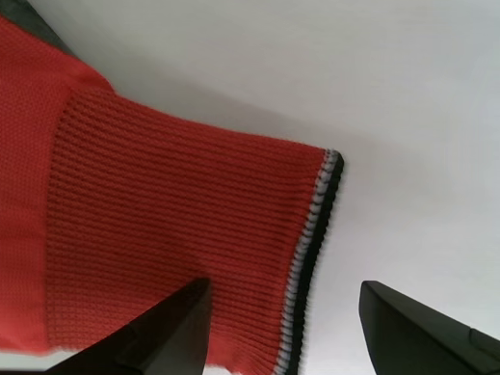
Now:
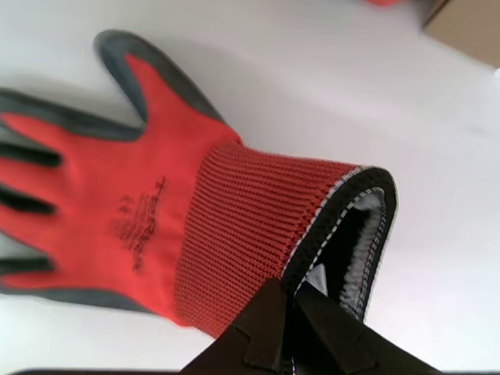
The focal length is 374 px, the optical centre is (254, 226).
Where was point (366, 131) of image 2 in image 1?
[359, 18]
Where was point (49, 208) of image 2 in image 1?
out of view
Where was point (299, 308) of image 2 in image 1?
on the gripper
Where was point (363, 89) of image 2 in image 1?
out of view
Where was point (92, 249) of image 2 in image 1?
out of view
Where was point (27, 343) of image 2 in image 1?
out of view
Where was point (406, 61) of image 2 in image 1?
out of view
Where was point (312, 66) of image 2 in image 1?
out of view
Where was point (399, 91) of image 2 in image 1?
out of view
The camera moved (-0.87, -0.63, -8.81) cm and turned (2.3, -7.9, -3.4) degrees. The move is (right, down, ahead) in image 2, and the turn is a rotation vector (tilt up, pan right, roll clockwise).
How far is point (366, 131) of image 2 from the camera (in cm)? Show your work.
In image 1: (359, 18)
Lens distortion: small
With the camera's turn undone = (359, 18) rotated by (-2.3, 7.9, 3.4) degrees = (427, 35)
Parallax in y = 35 - 131 = -96 px
Pixels from centre = 35 - 226 = -191 px
Depth = (focal length × move down - pixels from centre × move ahead) / parallax = (374 × (-0.63) - (-191) × (-8.81)) / (-96) = (-235.62 - 1682.71) / (-96) = -1918.33 / (-96) = 20.0 cm
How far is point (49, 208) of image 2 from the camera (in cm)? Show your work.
In image 1: out of view, so can't triangulate
Depth by eye ≈ 19.4 cm
